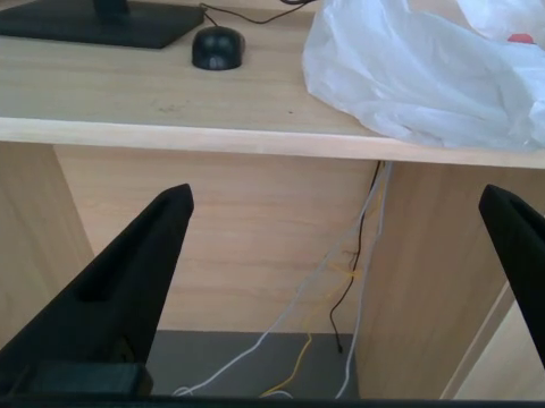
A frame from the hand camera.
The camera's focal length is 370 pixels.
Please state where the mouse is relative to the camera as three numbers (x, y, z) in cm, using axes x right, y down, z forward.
-8.8, -15.4, 36.2
